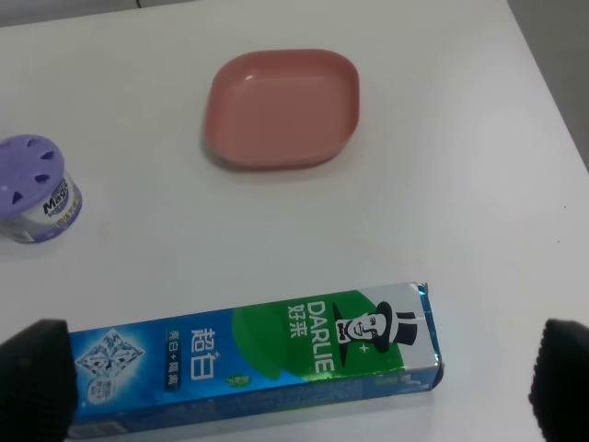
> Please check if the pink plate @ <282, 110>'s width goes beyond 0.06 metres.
Yes
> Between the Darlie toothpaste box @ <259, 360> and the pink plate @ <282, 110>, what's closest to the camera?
The Darlie toothpaste box is closer to the camera.
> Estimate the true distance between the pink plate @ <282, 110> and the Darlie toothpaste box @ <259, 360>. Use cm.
It comes to 26 centimetres.
